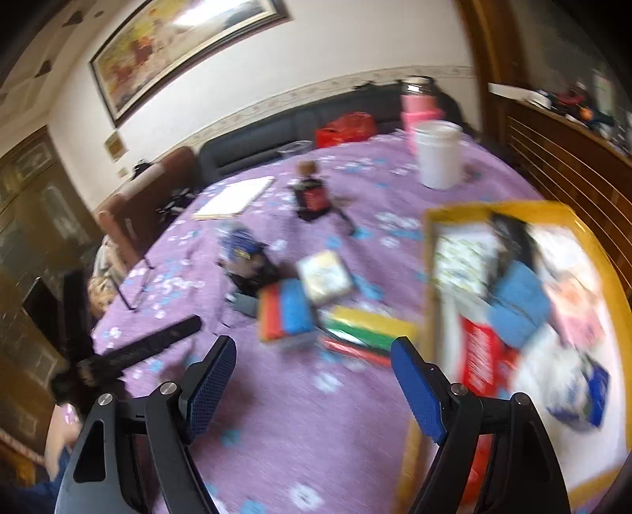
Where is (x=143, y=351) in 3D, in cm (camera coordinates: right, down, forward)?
(-13.3, 6.2, 15.2)

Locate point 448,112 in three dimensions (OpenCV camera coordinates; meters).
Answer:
(0.825, -0.975, 1.058)

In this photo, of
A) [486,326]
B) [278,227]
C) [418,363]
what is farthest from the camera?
[278,227]

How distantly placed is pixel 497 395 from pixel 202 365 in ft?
0.581

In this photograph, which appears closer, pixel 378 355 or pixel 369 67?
pixel 378 355

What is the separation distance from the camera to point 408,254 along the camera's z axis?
0.280 metres

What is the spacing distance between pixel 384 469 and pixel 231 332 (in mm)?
226

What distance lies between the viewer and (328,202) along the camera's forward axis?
1.282 feet

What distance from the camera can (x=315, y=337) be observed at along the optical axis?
225 millimetres

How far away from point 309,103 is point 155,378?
5.498 ft

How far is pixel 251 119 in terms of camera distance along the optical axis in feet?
4.983

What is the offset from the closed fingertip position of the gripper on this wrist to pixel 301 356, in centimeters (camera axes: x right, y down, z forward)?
(-1.1, 4.5, 10.2)

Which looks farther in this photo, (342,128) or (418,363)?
(342,128)

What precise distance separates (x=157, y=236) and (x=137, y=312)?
1.255 m

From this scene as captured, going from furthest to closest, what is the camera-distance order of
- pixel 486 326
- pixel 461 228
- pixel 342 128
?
pixel 342 128 → pixel 461 228 → pixel 486 326

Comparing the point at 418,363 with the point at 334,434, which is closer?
the point at 418,363

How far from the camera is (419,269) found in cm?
26.0

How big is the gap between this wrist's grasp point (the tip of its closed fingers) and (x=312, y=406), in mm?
101

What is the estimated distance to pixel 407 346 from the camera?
0.100 m

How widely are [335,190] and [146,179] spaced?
1.506m

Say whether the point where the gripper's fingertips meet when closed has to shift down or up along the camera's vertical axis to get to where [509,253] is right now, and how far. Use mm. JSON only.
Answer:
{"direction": "up", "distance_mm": 57}

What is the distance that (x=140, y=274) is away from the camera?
1.579ft

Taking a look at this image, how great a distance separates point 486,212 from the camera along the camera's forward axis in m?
0.234

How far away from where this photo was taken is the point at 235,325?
0.940 feet

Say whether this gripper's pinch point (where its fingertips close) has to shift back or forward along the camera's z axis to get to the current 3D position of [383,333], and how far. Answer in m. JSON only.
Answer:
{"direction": "forward", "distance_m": 0.074}

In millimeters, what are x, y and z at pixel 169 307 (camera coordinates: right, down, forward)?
(-241, 58, 359)

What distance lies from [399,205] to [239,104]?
1720mm
